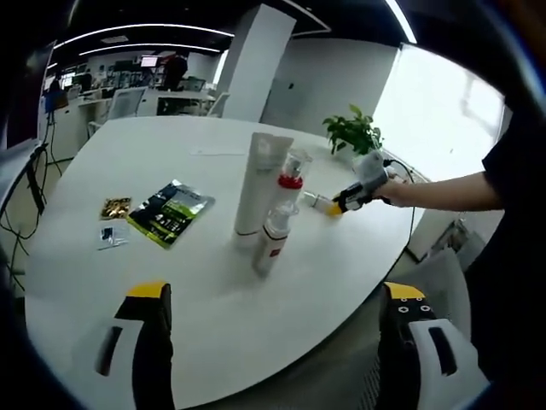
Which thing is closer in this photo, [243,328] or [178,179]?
[243,328]

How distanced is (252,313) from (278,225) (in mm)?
125

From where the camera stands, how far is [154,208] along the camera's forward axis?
28.6 centimetres

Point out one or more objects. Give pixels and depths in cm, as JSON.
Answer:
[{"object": "white pillar", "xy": [251, 60], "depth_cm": 219.9}, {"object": "tall white tube", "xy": [253, 183], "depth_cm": 22.5}, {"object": "shorter white bottle", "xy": [270, 242], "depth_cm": 22.4}, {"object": "green foil sachet", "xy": [171, 212], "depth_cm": 29.6}, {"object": "red-collared bottle", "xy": [290, 183], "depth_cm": 25.3}, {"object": "potted green plant", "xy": [354, 133], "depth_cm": 90.9}]

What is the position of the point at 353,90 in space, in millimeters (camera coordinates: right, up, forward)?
(1185, 1746, 2187)

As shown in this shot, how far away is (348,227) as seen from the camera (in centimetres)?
45.0

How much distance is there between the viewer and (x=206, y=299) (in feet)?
0.663

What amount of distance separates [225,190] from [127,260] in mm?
271

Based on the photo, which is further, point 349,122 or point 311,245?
point 349,122

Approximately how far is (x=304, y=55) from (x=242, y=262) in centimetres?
395.1

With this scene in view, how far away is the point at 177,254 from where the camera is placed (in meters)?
0.238

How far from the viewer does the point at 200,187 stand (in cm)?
39.1

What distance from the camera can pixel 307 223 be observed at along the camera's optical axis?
1.339 ft

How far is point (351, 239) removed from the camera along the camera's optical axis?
410mm

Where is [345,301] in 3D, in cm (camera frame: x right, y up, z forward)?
(11.6, -16.4, 25.9)

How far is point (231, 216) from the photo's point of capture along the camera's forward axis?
1.143 ft

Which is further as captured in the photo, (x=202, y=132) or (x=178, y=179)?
(x=202, y=132)

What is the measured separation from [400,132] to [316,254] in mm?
2445
